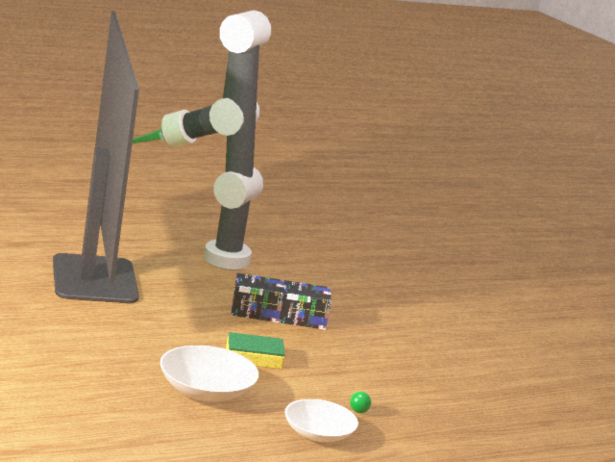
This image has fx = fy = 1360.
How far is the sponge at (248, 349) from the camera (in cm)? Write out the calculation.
Real size ~ 11.3 cm
Edges: (226, 346), (285, 354)
Size in the image = sqrt((285 - 226)**2 + (354 - 346)**2) = 60 px
Distance from the camera = focal length * real size / size in the image = 1360 * 11.3 / 60 = 256.1 cm
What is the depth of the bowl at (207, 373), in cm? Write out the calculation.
Real size ~ 16.8 cm
Edges: (164, 373), (258, 373)
Size in the image = 258 - 164 = 94 px
Distance from the camera = focal length * real size / size in the image = 1360 * 16.8 / 94 = 243.1 cm
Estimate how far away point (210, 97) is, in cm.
432.8
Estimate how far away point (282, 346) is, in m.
2.615
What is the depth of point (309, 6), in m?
6.031
